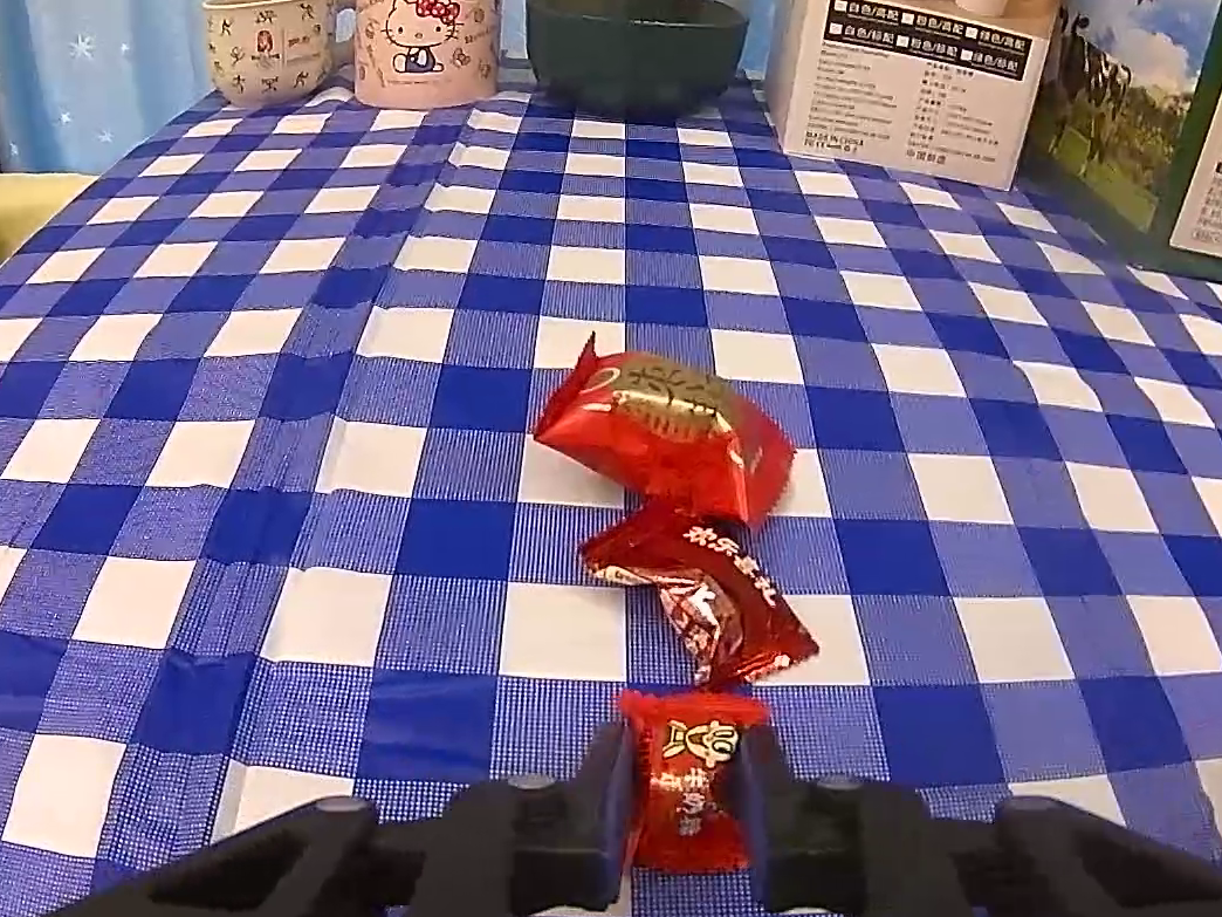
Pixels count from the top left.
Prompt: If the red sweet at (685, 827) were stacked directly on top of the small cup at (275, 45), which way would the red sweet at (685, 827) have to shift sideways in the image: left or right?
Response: Left.

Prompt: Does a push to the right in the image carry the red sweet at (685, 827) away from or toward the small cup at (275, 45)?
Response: Away from.

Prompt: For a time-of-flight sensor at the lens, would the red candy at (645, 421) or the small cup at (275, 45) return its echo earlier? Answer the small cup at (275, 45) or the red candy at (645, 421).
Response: The red candy.

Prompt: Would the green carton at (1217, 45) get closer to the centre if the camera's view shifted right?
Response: Yes.

